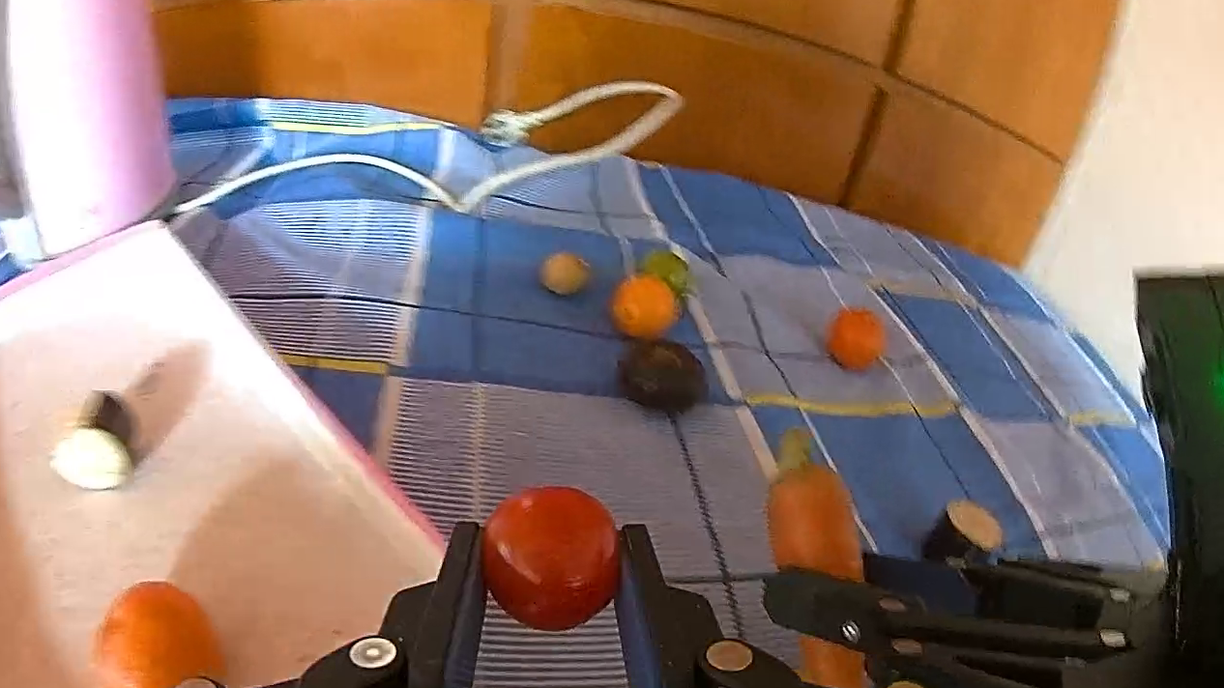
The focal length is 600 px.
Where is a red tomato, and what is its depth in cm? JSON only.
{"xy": [549, 546], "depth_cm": 10.9}
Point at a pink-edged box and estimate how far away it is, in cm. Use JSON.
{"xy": [253, 502], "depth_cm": 19.7}
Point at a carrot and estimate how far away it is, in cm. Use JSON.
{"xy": [812, 529], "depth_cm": 16.5}
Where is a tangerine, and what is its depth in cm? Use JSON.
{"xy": [157, 638], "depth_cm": 12.3}
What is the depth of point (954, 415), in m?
0.317
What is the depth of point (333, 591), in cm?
17.7
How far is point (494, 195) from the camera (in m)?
0.421
